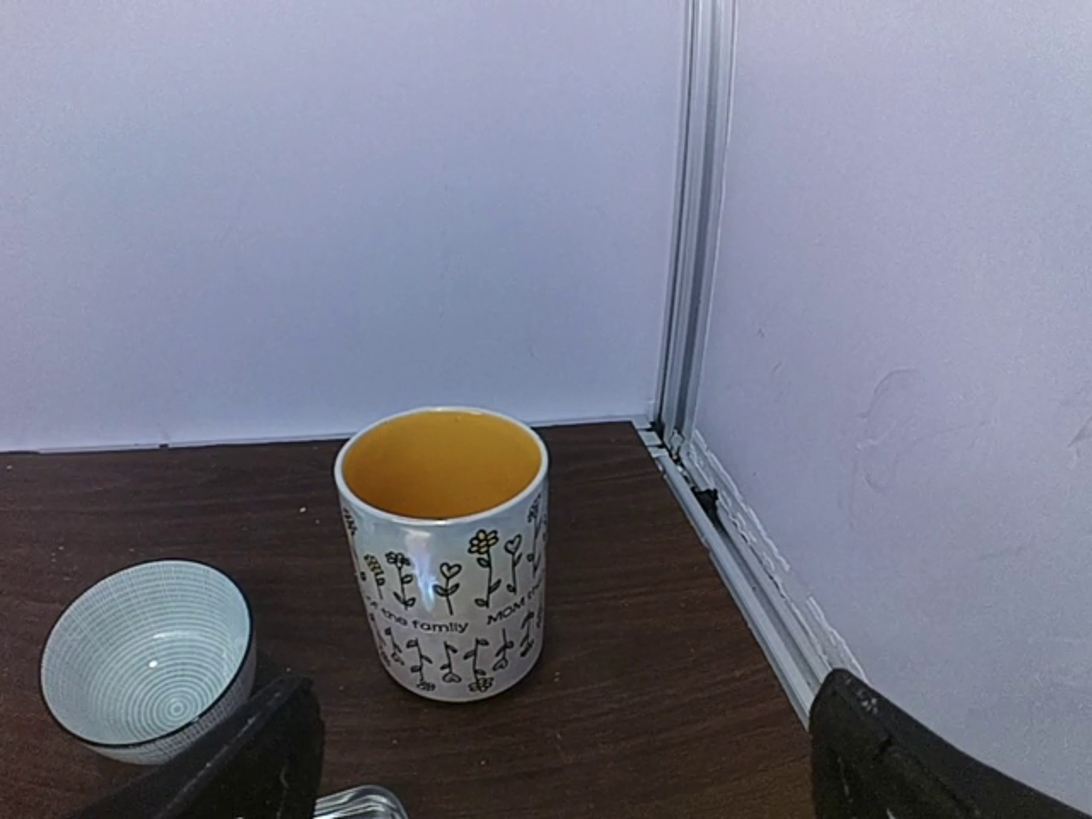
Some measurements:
Straight-line distance, the flower-printed mug seen at (444, 545) to the small pale-green bowl seen at (145, 657): seven inches.
Along the camera's viewing axis, the flower-printed mug seen at (444, 545) is eight inches out.
The depth at the small pale-green bowl seen at (145, 657) is nine inches.
In reality, the flower-printed mug seen at (444, 545) is three inches wide.
